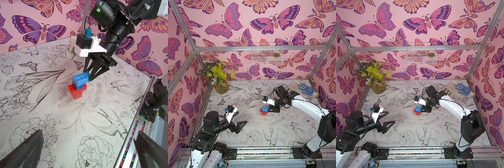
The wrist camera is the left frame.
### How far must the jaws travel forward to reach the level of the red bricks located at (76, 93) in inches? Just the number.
8.8

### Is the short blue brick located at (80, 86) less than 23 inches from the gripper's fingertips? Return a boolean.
true

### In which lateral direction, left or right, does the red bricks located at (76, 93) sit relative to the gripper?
left

